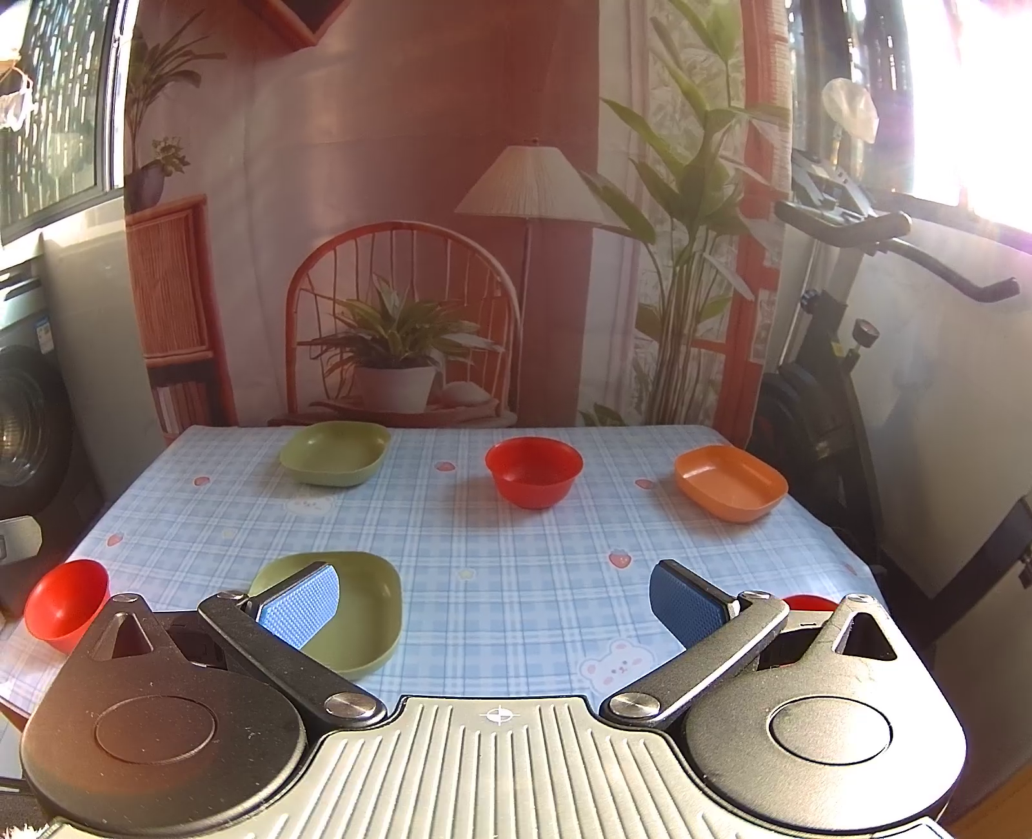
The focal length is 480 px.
Input: For a two-finger grasp, how wide is the round red bowl near (549, 467)?
Output: 113 millimetres
Input: Compute the depth of the exercise bike near (807, 426) in camera coordinates.
Output: 883 millimetres
Input: How far does the round red bowl near (549, 467) lie from the point of view of this shot?
Output: 641 millimetres
